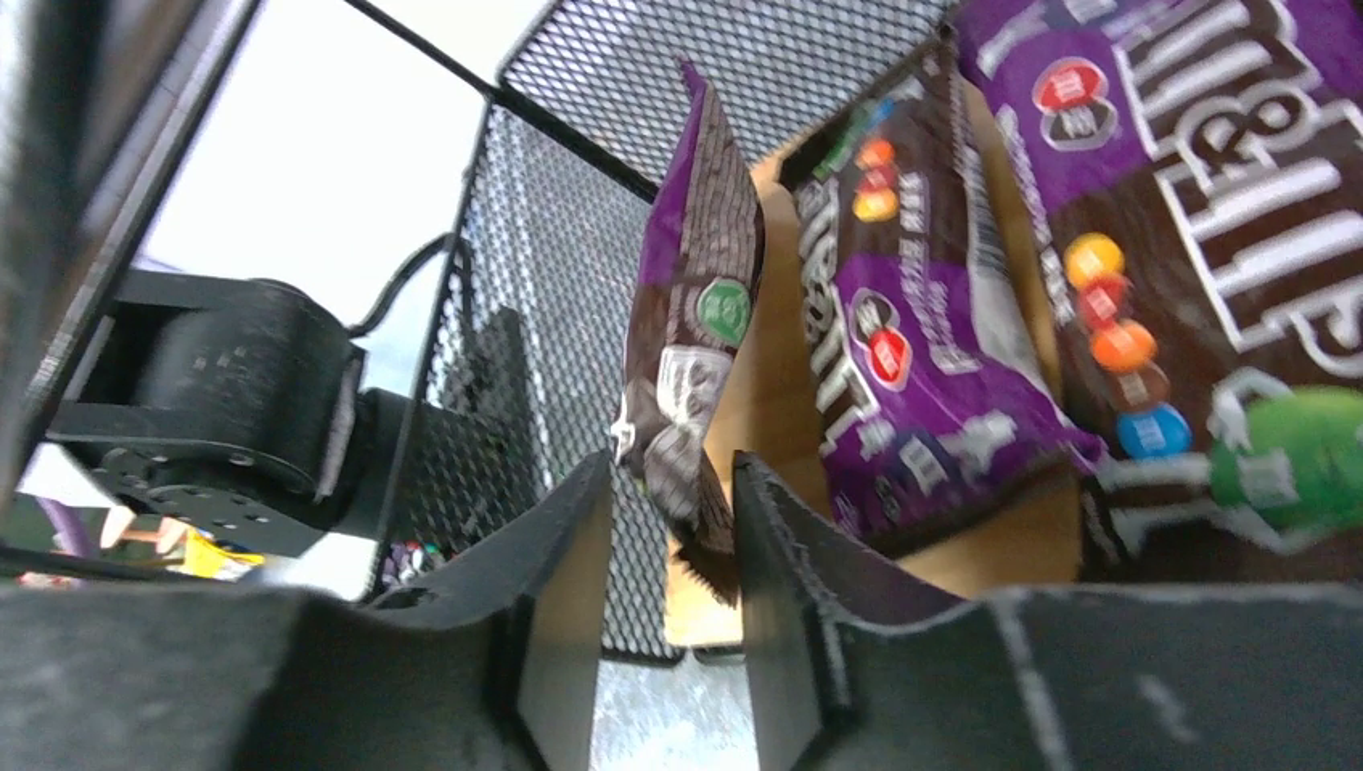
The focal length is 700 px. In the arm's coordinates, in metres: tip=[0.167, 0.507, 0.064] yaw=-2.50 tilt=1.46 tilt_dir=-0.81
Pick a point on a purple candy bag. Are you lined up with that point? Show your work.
Purple candy bag: at (944, 421)
Going straight down, the gripper lands at: (670, 465)
Error right in the image ≈ 0.055 m
Error up in the image ≈ -0.005 m (measured parallel to the ground, though from here the point appears above the landing spot)
Image right, in the arm's axes = (cos(yaw), sin(yaw)) = (cos(-2.50), sin(-2.50)) = (-0.801, -0.598)
Image up, in the arm's axes = (-sin(yaw), cos(yaw)) = (0.598, -0.801)
Move = error right × image right + error up × image up = 0.055 × (-0.801, -0.598) + (-0.005) × (0.598, -0.801) = (-0.047, -0.029) m
Target = tip + move = (0.167, 0.507) + (-0.047, -0.029) = (0.120, 0.478) m
Distance to move = √((-0.047)² + (-0.029)²) = 0.055 m
Lined up (within 0.02 m)? 0.055 ≥ 0.02, so no
